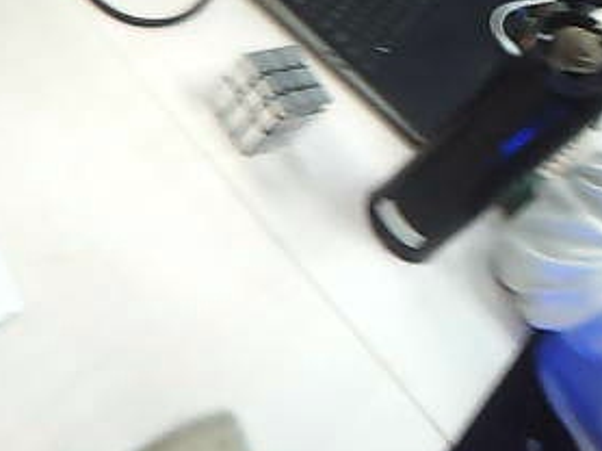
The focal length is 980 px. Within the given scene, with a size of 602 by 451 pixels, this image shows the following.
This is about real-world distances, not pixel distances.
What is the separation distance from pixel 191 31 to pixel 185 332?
285 millimetres

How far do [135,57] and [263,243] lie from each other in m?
0.176

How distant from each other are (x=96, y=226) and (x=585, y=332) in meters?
0.421

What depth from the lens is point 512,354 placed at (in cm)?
82.1

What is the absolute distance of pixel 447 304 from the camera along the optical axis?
809 millimetres

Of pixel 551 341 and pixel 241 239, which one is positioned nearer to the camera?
pixel 241 239

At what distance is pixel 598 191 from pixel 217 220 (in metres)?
0.317

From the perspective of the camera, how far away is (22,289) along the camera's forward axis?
584 mm

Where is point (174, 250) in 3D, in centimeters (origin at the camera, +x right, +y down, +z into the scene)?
(-8.6, 1.7, 66.8)

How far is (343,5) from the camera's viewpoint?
94.3 cm

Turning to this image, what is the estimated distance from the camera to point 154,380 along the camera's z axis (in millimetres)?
605

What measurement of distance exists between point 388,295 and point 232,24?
10.70 inches

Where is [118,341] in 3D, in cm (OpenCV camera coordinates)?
(-11.1, 7.0, 60.3)

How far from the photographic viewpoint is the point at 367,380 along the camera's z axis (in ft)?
2.331

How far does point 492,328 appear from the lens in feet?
2.713

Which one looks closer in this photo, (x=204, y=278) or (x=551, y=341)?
(x=204, y=278)

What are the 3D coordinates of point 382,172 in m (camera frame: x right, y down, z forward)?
(0.071, -0.046, 0.853)

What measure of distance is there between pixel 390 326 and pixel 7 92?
1.076 feet

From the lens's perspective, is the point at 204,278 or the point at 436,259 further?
the point at 436,259

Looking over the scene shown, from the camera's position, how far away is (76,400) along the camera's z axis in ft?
1.860

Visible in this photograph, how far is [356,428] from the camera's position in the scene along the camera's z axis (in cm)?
68.1
